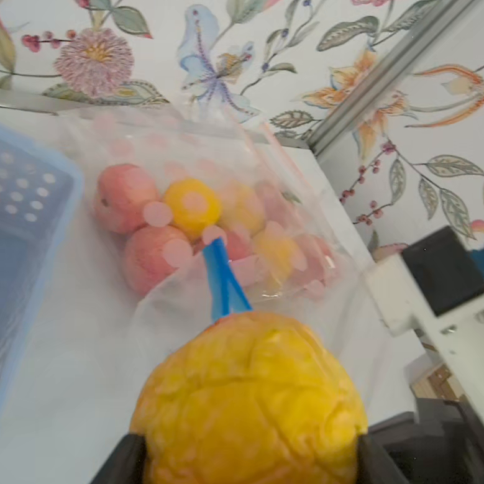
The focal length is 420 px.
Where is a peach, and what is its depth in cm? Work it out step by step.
Position in the image: (248, 460)
Edges: (145, 458), (356, 458)
Size in the image = 356 - 145 = 211 px
True size ≈ 4.2 cm
Distance from the camera = focal length * true size / size in the image = 420 * 4.2 / 211 = 8.4 cm
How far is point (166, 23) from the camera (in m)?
0.492
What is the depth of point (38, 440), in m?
0.279
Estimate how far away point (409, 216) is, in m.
0.733
